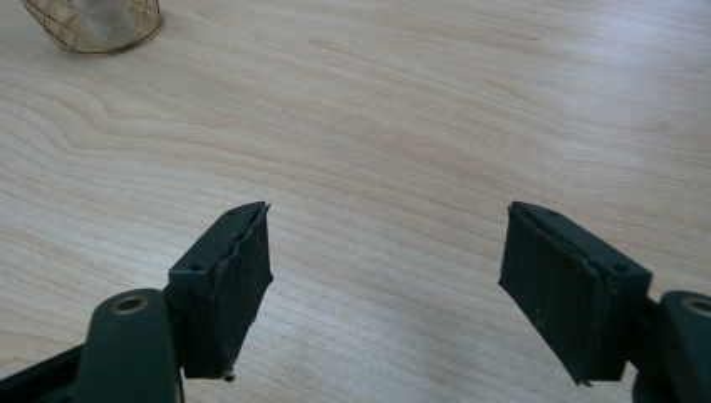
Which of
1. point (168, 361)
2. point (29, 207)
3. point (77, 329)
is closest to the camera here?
point (168, 361)

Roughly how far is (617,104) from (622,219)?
82 mm

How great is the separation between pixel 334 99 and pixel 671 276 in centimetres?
17.7

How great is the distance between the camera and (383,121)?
0.652 ft

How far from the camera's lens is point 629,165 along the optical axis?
18.1 cm

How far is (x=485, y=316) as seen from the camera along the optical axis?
138 millimetres

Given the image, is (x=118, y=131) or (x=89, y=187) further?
(x=118, y=131)

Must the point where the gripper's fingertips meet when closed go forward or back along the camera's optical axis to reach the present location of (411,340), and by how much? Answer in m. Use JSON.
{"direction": "forward", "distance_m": 0.021}

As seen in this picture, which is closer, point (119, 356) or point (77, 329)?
point (119, 356)

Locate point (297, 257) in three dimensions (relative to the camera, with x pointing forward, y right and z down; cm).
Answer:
(15.2, -2.4, 2.4)

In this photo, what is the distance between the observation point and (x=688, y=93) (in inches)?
8.38

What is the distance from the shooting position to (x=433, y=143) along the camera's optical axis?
19.0 centimetres

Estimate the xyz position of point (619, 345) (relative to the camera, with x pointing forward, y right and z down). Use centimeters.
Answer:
(6.7, 4.9, 2.7)

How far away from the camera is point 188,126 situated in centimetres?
19.6

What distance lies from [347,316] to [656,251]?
134 millimetres

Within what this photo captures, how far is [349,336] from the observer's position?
0.440 feet

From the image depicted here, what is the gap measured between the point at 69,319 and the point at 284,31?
8.07 inches

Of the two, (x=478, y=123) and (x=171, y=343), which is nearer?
(x=171, y=343)

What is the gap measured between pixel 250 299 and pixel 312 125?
128 millimetres

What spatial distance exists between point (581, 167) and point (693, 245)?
55mm

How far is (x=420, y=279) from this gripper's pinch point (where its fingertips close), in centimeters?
4.6

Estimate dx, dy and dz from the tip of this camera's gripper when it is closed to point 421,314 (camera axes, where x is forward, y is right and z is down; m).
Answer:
(0.026, 0.017, 0.037)

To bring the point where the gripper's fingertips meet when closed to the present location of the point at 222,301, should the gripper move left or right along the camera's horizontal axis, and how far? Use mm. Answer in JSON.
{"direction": "left", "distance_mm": 34}

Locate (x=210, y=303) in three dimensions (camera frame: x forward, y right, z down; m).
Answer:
(0.067, -0.026, 0.019)

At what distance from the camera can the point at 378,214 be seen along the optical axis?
16.5 cm

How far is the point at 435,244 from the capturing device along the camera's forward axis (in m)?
0.16

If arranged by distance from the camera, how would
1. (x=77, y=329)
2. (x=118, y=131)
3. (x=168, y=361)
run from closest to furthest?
1. (x=168, y=361)
2. (x=77, y=329)
3. (x=118, y=131)
